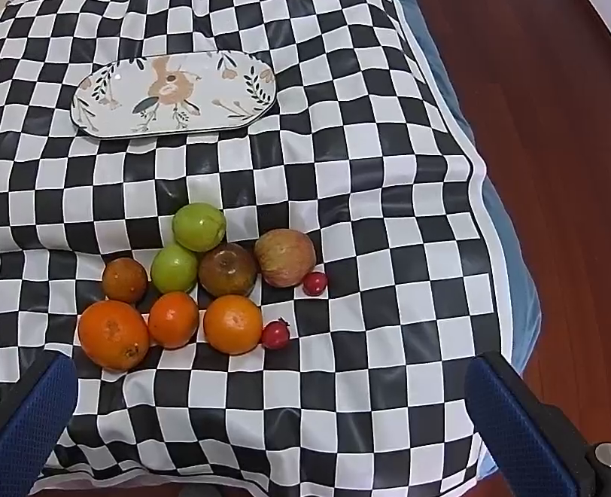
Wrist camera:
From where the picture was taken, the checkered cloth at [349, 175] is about 513 millimetres away.
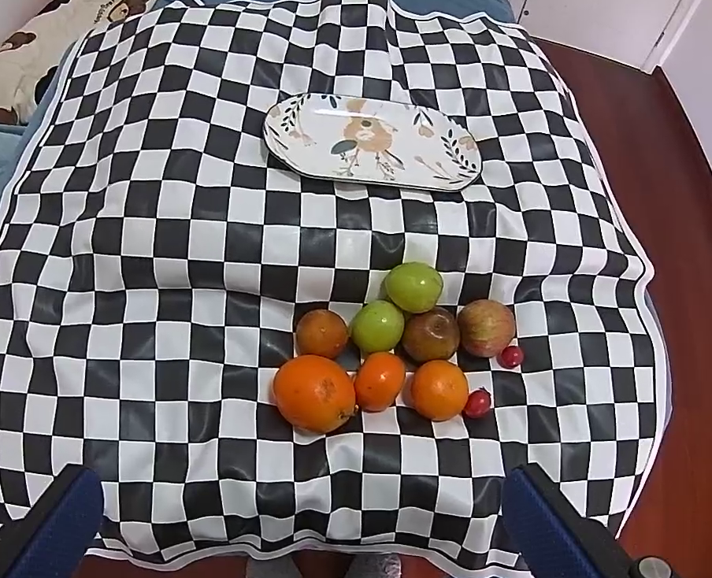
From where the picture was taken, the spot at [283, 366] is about 476 millimetres away.
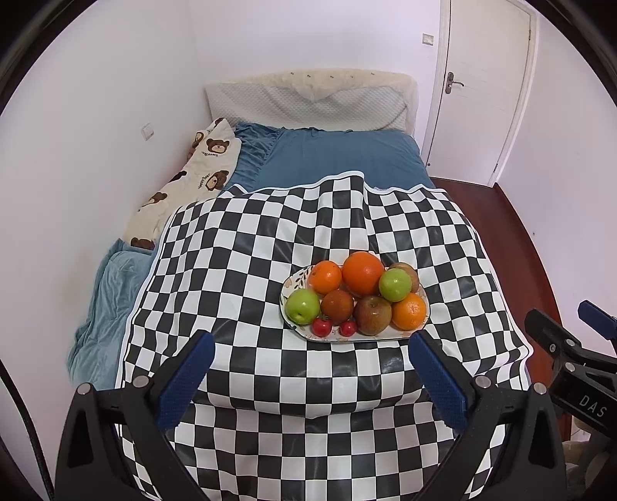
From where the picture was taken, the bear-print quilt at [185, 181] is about 1131 millimetres away.
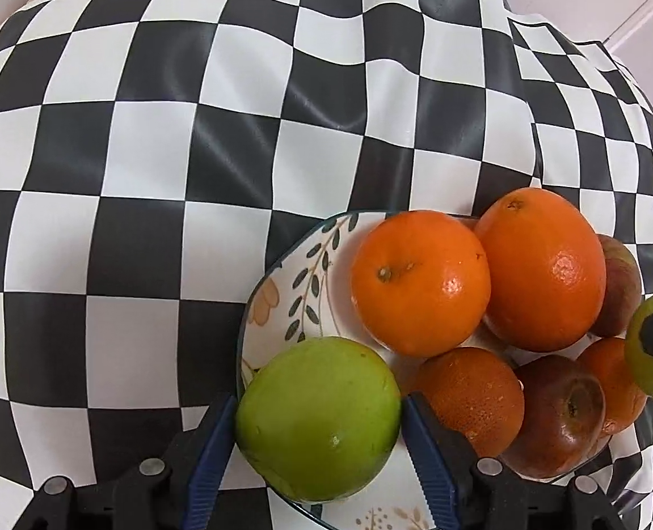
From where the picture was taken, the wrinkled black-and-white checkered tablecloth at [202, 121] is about 135 millimetres away.
